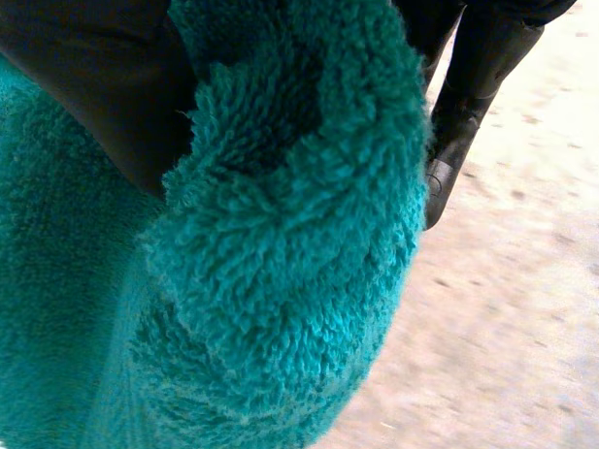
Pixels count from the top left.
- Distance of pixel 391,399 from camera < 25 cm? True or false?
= False.
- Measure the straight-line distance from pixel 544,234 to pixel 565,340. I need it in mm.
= 125
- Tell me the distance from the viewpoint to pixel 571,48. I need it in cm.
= 53
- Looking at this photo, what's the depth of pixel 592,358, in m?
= 0.42
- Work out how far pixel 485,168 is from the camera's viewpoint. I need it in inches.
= 19
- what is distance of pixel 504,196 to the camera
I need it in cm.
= 48
